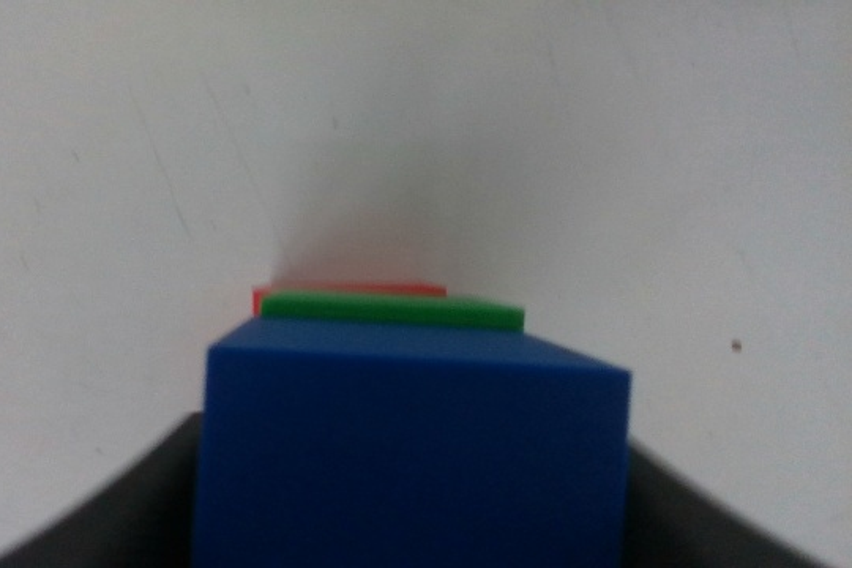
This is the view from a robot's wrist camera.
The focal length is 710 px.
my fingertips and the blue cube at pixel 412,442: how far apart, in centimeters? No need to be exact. Close to 2 cm.
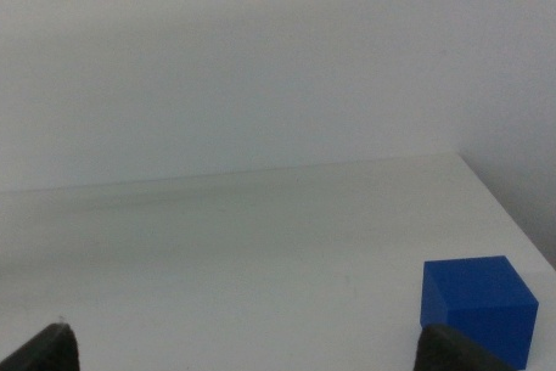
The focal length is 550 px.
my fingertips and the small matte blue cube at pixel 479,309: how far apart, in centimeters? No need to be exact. Close to 23 cm.
